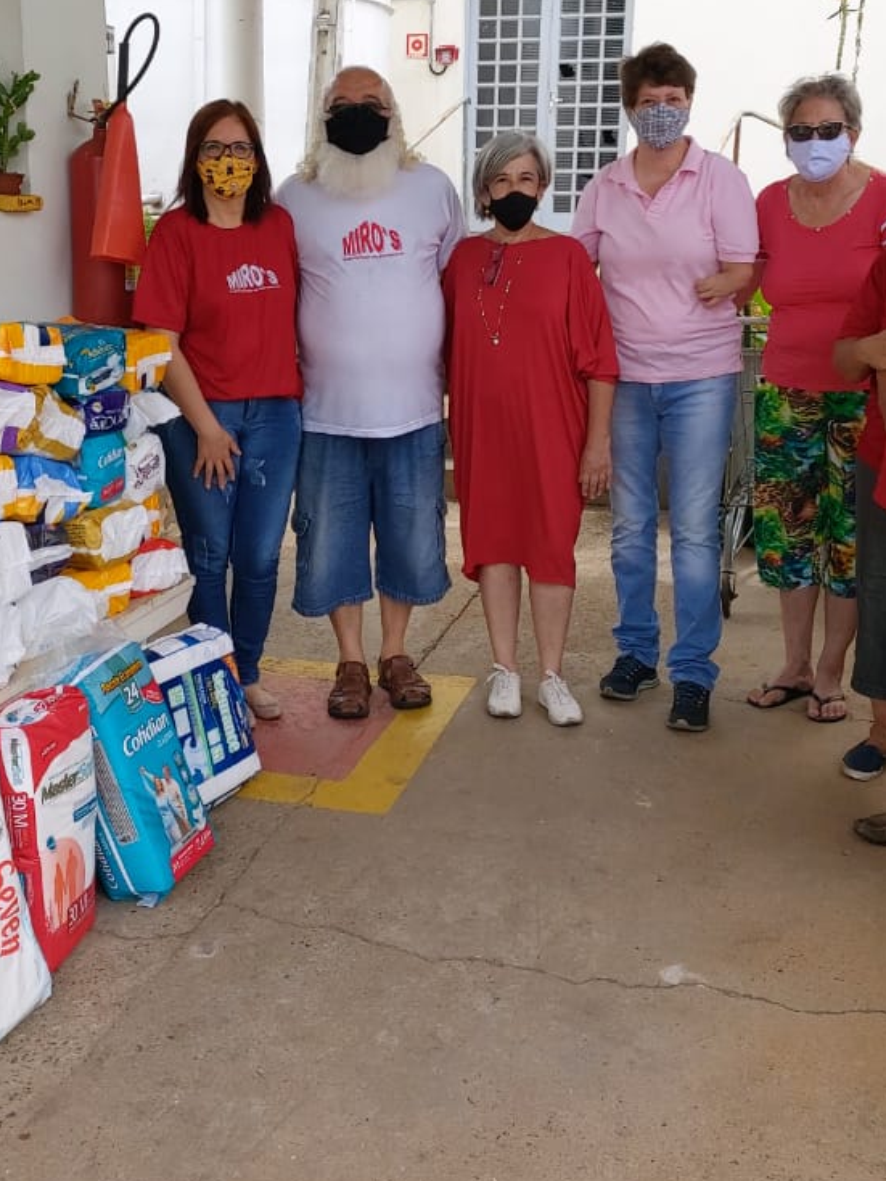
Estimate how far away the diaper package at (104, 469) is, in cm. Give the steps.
Endpoints: (100, 433), (100, 507)
Physical size ≈ 18.2 cm
Apparent size = 507 − 433 = 74 px
Focal length ≈ 1410 px
Depth = focal length × physical size / apparent size = 1410 × 18.2 / 74 = 346.8 cm
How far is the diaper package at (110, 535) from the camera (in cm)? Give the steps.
Endpoints: (68, 534), (153, 518)
Physical size ≈ 21.6 cm
Apparent size = √((153 − 68)² + (534 − 518)²) = 86 px
Depth = focal length × physical size / apparent size = 1410 × 21.6 / 86 = 354.1 cm
